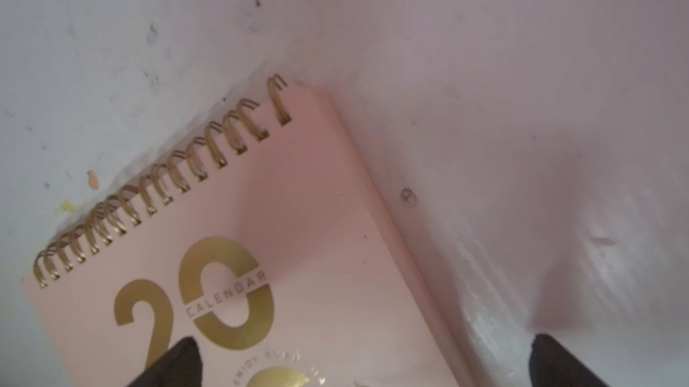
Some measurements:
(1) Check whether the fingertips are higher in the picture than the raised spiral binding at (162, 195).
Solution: No
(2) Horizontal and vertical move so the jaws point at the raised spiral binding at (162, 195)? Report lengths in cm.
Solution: Left: 7.4 cm, up: 2.4 cm
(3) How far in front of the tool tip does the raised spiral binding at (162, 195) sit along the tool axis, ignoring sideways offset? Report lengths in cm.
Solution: 4.0 cm
